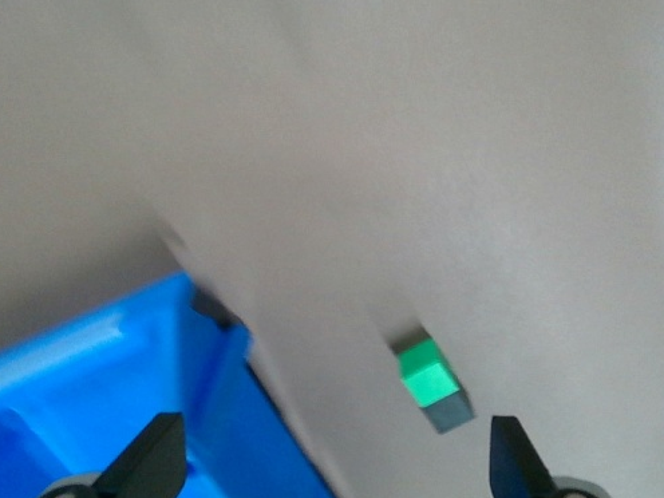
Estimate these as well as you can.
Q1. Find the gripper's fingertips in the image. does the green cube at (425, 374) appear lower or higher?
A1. higher

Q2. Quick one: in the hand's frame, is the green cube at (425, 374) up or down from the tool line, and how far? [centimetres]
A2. down 5.2 centimetres

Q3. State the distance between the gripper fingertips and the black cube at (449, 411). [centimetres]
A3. approx. 28.3 centimetres

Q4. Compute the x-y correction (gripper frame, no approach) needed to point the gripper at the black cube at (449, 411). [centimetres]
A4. right 7.5 centimetres, then down 9.2 centimetres

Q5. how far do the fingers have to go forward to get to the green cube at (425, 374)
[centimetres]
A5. approx. 23.2 centimetres

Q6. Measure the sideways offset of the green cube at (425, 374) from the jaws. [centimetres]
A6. right 5.2 centimetres

